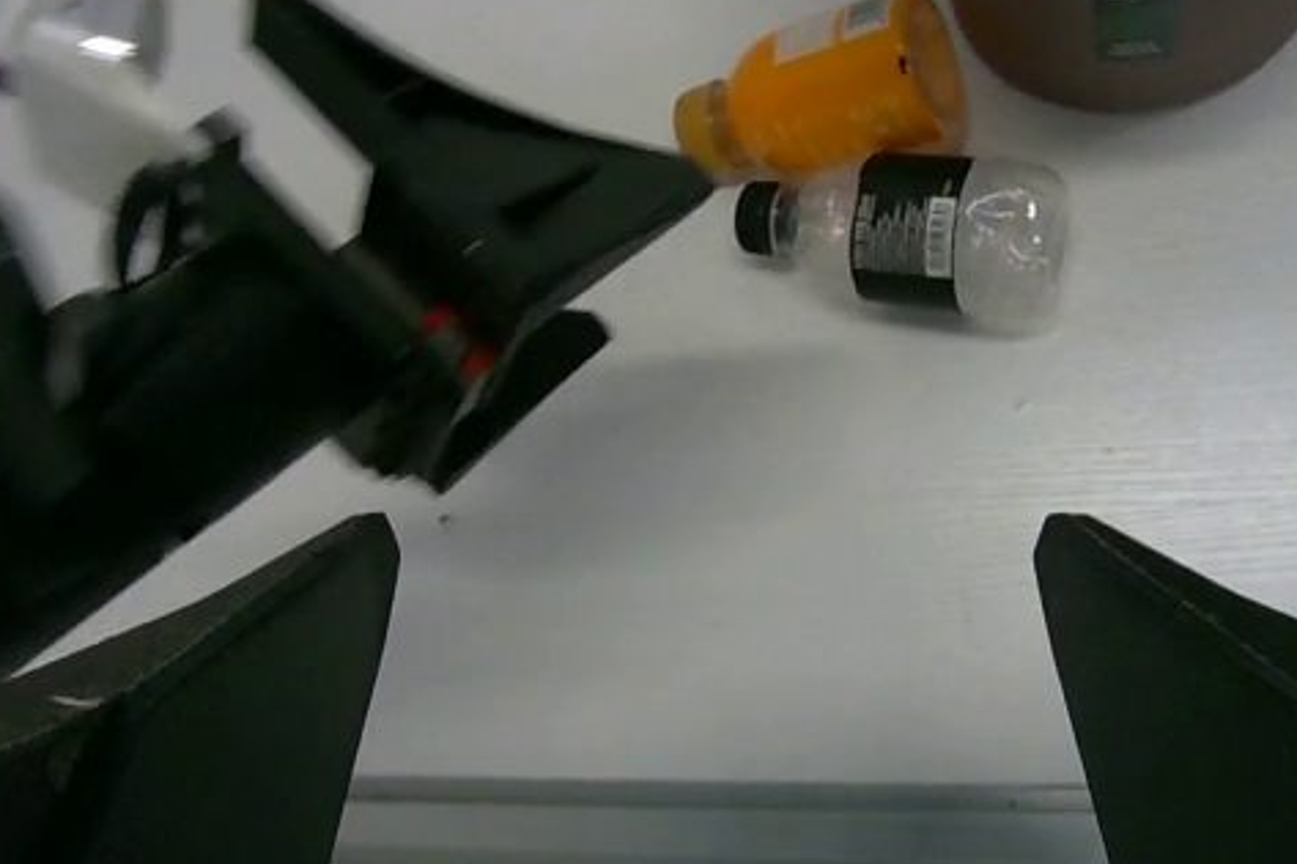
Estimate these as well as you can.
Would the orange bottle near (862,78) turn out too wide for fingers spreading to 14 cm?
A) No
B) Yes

A

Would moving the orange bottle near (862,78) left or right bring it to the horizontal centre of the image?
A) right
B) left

B

